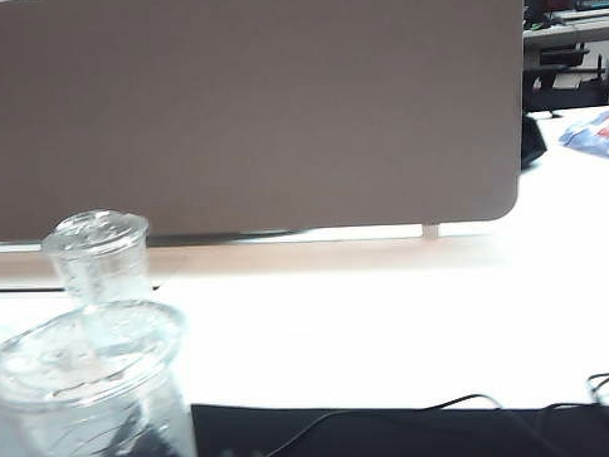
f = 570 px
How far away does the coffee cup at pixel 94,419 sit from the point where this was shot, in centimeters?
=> approximately 24.8 cm
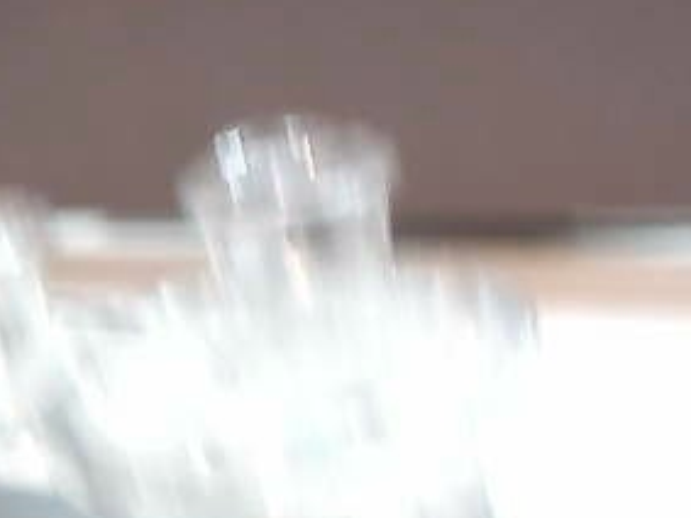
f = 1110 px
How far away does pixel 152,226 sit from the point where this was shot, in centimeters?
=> approximately 87.1 cm
